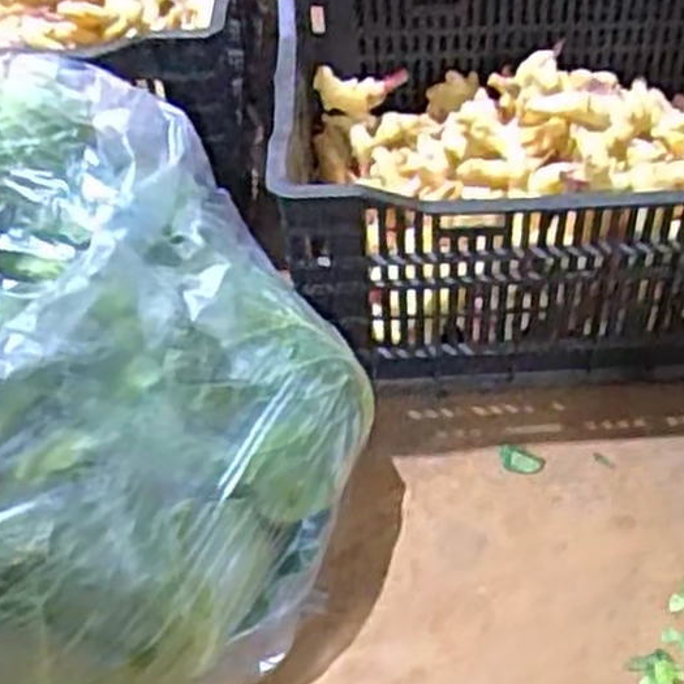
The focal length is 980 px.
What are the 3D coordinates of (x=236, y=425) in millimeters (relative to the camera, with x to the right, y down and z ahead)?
(-70, 57, 669)

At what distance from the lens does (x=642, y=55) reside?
1.080 metres

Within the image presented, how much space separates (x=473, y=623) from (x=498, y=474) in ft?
0.468

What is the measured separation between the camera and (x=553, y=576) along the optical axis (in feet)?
2.487

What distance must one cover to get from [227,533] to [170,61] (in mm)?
465

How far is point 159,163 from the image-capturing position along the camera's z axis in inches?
31.21

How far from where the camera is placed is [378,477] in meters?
0.835

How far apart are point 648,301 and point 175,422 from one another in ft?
1.403

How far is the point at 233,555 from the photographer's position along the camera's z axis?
659 mm

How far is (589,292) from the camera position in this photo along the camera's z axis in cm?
82.6

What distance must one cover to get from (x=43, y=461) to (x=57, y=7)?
725mm

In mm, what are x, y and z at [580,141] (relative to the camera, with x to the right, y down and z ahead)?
(203, -170, 830)

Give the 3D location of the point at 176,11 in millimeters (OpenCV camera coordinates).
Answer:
(-180, -365, 1139)

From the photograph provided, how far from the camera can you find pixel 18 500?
57.6 centimetres

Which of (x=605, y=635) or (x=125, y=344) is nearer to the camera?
(x=125, y=344)

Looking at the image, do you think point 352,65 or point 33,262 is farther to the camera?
point 352,65

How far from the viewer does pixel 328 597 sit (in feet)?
2.466

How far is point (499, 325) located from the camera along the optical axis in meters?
0.855

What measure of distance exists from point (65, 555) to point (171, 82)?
501 millimetres

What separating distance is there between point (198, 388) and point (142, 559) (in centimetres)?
11.7

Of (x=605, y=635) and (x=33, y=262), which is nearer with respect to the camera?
(x=605, y=635)

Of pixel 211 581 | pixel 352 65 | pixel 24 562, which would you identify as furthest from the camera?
pixel 352 65

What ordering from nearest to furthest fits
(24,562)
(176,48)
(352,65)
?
(24,562) < (176,48) < (352,65)
